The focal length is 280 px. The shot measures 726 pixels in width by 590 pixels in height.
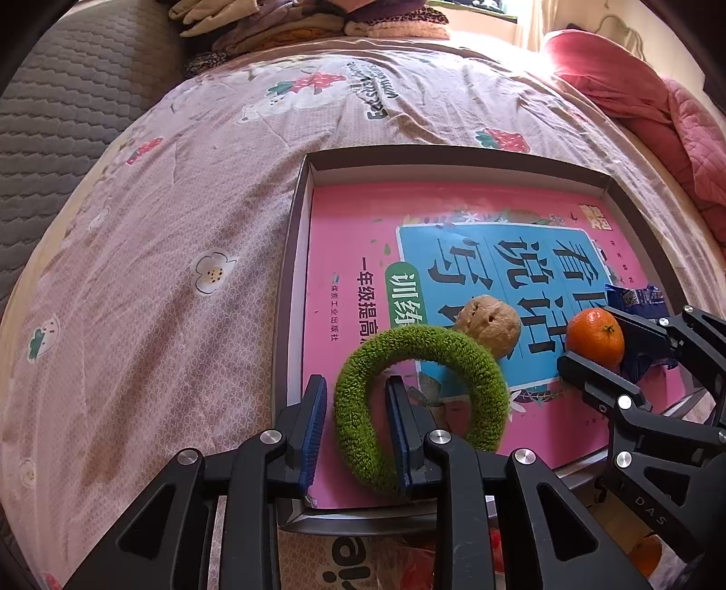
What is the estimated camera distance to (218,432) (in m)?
0.12

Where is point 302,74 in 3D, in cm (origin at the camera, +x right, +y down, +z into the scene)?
(-9.4, -39.8, 33.8)

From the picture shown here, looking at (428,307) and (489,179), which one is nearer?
(428,307)

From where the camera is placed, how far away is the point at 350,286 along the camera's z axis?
0.527 feet

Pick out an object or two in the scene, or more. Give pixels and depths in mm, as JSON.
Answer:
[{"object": "pink book", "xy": [354, 253], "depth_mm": 171}, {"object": "walnut", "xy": [488, 325], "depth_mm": 116}, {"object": "tray", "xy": [295, 290], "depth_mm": 147}]

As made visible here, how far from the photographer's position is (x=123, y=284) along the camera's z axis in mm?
170

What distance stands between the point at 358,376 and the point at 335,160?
6.29 inches

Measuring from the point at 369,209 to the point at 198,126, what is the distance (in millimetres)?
312

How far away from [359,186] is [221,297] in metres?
0.13

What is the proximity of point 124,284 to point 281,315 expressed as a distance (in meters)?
0.16

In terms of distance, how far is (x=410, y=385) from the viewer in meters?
0.13

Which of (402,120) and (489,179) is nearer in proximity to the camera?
(489,179)

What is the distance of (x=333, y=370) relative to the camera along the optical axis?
13.7cm

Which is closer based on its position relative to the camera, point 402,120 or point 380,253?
point 380,253

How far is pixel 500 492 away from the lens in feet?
0.21

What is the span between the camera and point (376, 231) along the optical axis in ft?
0.59

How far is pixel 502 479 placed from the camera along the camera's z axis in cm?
6.2

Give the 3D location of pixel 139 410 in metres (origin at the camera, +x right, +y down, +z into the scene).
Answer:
(-0.137, 0.062, 0.127)
